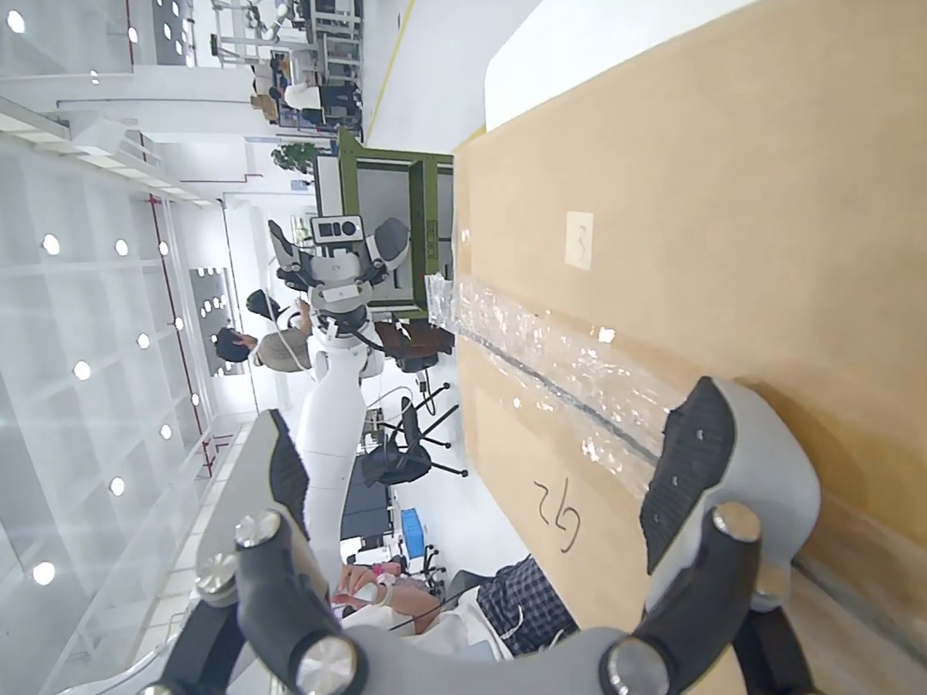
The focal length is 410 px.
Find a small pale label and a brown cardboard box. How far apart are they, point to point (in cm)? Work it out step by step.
Small pale label: at (580, 223), depth: about 15.9 cm
Brown cardboard box: at (813, 200), depth: about 8.3 cm
Gap in the image plane: about 4.3 cm
Depth gap = 15.9 - 8.3 = 7.6 cm
Distance = sqrt(gap in the image plane^2 + depth gap^2) = sqrt(4.3^2 + 7.6^2) = 8.7 cm
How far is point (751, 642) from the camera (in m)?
0.073
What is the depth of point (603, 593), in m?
0.186
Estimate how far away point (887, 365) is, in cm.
7.5
